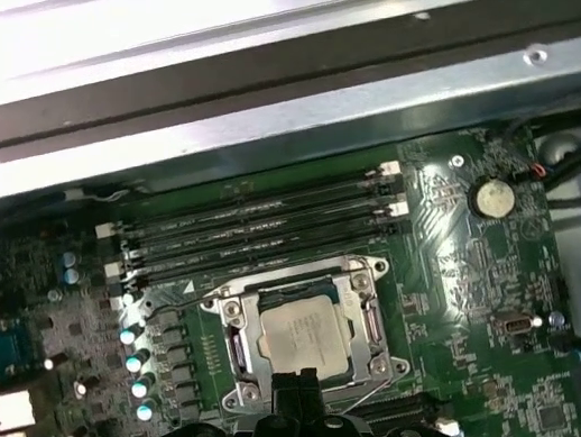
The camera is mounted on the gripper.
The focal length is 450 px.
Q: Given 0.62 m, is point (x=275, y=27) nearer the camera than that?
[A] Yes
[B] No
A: A
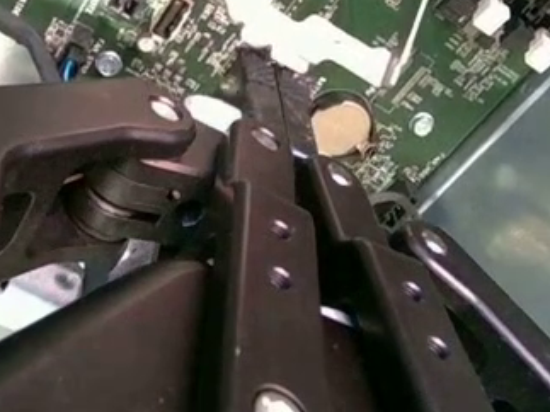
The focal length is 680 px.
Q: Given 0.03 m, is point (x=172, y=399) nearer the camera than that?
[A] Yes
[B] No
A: B
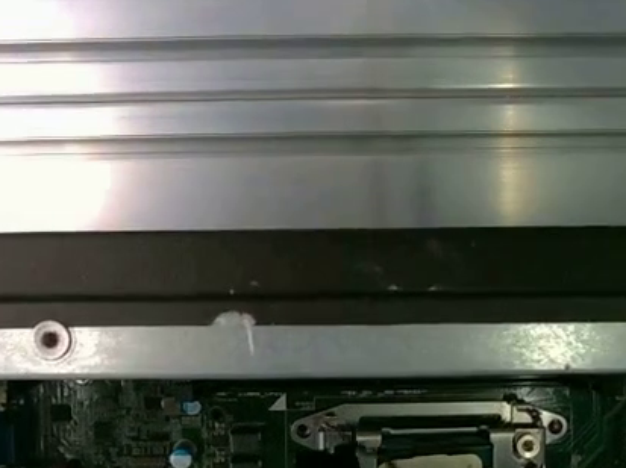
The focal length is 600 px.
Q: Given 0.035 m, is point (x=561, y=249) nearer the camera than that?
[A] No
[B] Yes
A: A
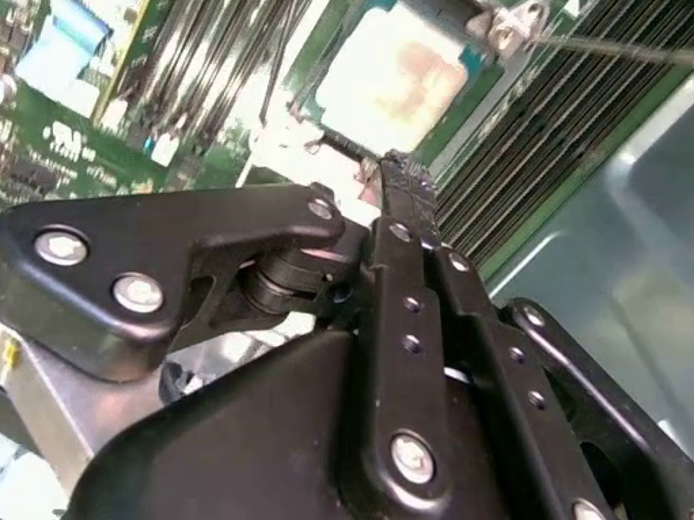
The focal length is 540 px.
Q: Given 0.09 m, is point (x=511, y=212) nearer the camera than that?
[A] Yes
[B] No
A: B
